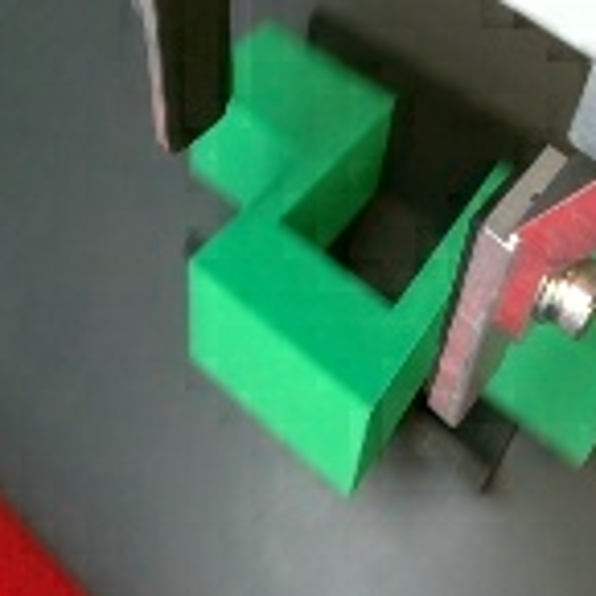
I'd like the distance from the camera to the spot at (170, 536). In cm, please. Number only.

26.9

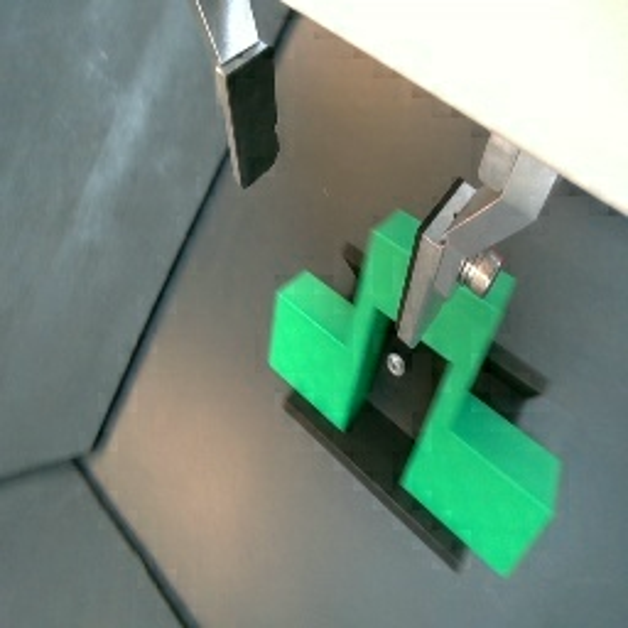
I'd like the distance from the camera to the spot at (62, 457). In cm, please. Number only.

32.1

